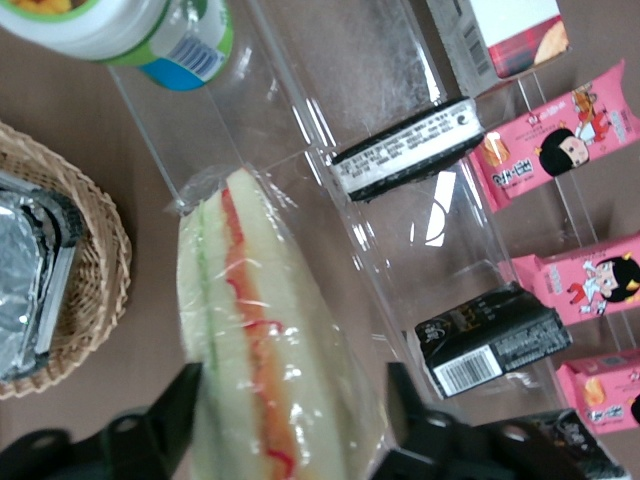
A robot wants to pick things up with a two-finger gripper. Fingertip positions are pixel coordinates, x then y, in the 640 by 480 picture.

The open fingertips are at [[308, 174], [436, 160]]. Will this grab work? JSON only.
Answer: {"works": false, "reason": "finger_hits_object"}

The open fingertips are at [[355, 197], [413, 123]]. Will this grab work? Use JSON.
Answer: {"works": false, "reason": "too_narrow"}

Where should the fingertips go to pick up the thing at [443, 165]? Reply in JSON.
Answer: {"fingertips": [[382, 110], [418, 199]]}

